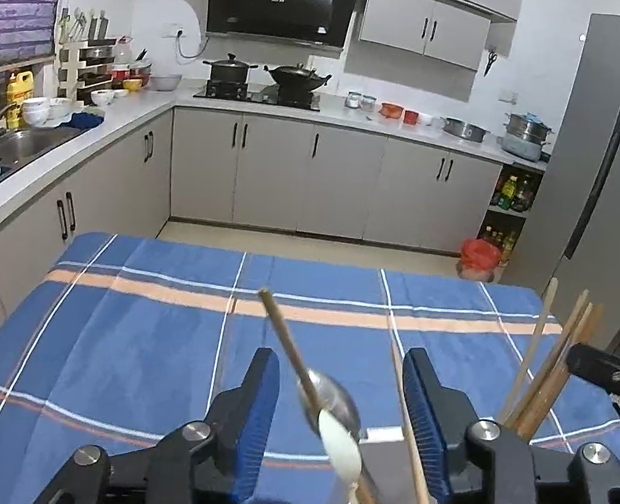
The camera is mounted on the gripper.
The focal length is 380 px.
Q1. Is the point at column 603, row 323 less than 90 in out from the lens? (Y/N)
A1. Y

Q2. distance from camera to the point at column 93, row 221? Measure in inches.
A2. 45.8 in

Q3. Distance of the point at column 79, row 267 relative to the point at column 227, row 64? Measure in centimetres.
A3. 186.8 cm

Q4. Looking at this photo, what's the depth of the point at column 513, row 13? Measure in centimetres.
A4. 173.4 cm

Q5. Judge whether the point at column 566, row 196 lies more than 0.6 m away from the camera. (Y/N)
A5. Y

